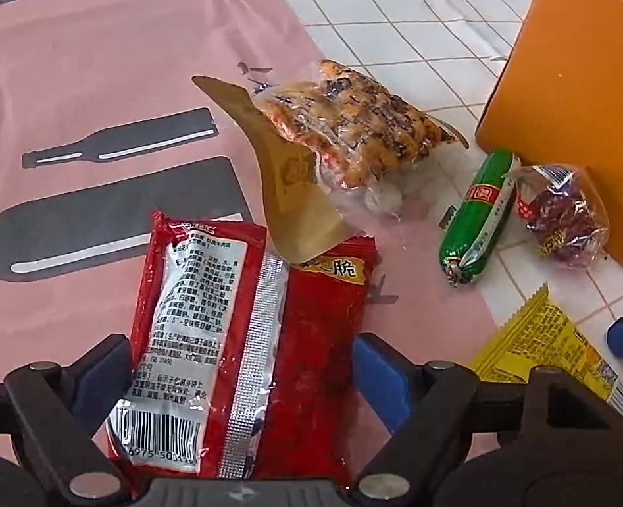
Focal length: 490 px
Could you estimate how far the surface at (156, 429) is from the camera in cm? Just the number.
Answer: 13.3
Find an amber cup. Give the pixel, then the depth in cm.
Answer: amber cup not found
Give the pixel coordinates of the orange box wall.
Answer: (622, 142)
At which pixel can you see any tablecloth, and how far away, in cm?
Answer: (43, 103), 22.9cm
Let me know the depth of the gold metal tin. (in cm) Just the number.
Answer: not in the image
